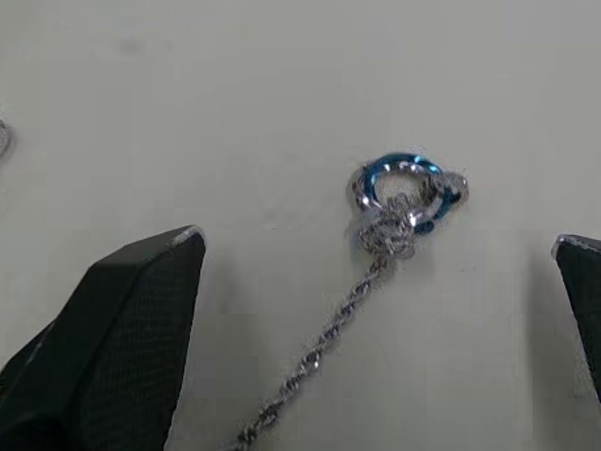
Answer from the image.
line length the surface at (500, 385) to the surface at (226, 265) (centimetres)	5.9
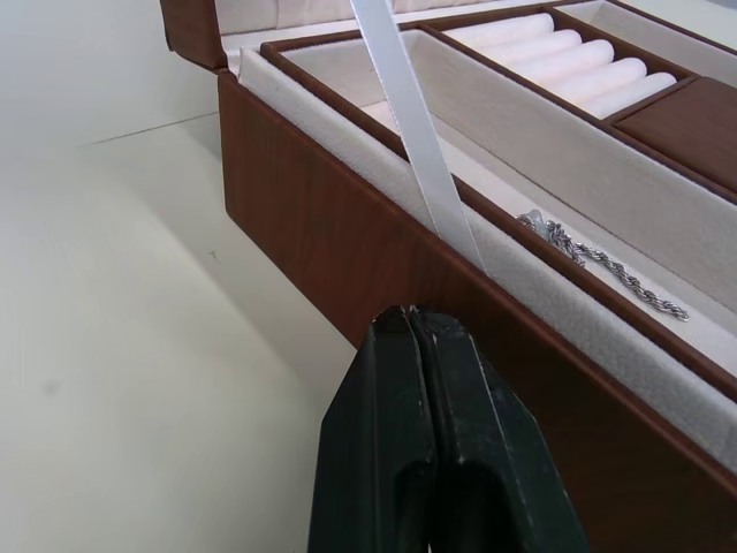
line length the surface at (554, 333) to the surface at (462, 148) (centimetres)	8.2
